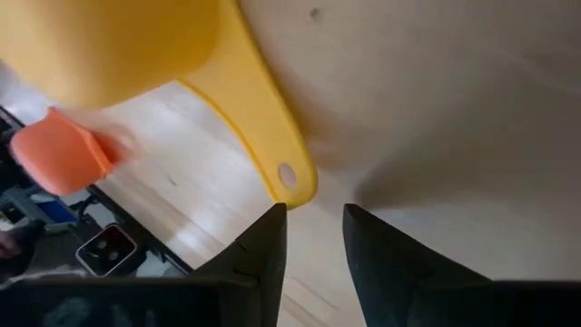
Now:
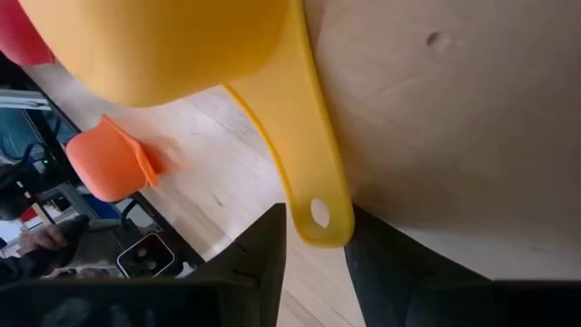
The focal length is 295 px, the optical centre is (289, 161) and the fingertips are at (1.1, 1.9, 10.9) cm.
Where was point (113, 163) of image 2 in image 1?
[64, 154]
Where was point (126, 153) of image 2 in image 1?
[77, 142]
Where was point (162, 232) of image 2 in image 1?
[123, 223]
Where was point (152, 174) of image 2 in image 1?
[106, 162]
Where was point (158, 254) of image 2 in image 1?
[119, 245]
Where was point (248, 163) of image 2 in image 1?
[202, 145]
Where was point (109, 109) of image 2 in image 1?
[60, 104]
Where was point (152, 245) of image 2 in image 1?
[113, 237]
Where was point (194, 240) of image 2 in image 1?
[154, 227]
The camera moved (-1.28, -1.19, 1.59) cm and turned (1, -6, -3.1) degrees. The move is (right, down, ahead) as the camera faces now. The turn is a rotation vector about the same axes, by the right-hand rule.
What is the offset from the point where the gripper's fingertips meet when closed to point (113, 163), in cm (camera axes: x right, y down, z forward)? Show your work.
Same point in image 1: (64, 154)
Lens distortion: small
Without the rotation = (64, 154) rotated by (-1, 6, 3.1) degrees = (110, 149)
Shift in y = 149 − 163 = -14 px
Pixels from centre = 149 − 161 = -12 px
Depth = (focal length × move down − pixels from centre × move ahead) ÷ shift = (295 × (-1.19) − (-12) × 1.59) ÷ (-14) = (-351.05 − (-19.08)) ÷ (-14) = -331.97 ÷ (-14) = 23.7 cm
Right of the camera ≈ -14.3 cm
Down from the camera ≈ 0.2 cm
From the fingertips = (right, down, depth) − fingertips = (-14.3, 0.2, 23.7) − (1.1, 1.9, 10.9) = (-15.4, -1.7, 12.8) cm
Between the fingers? no
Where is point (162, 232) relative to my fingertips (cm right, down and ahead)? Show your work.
Same point in image 1: (123, 223)
Lens distortion: small
Without the rotation = (123, 223) rotated by (-1, 6, 3.1) degrees = (158, 217)
Shift in y = 217 − 232 = -15 px
Pixels from centre = 217 − 161 = 56 px
Depth = (focal length × move down − pixels from centre × move ahead) ÷ shift = (295 × (-1.19) − 56 × 1.59) ÷ (-15) = (-351.05 − 89.04) ÷ (-15) = -440.09 ÷ (-15) = 29.3 cm
Right of the camera ≈ -12.7 cm
Down from the camera ≈ 7.2 cm
From the fingertips = (right, down, depth) − fingertips = (-12.7, 7.2, 29.3) − (1.1, 1.9, 10.9) = (-13.8, 5.3, 18.4) cm
Between the fingers? no
